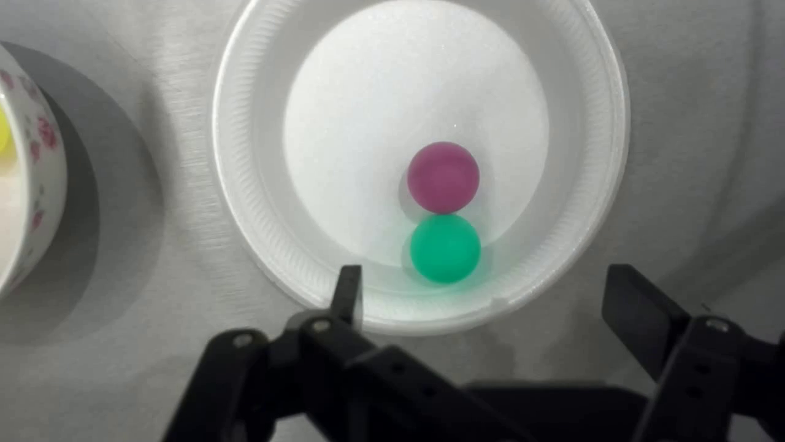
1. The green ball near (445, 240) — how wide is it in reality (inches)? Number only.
1.5
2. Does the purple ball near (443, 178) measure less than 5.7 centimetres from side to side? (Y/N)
Y
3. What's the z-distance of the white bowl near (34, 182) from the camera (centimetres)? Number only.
19.7
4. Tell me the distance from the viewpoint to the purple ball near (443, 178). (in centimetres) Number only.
22.7
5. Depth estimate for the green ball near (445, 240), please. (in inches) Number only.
9.6
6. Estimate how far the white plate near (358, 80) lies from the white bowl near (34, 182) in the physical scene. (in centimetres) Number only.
16.2
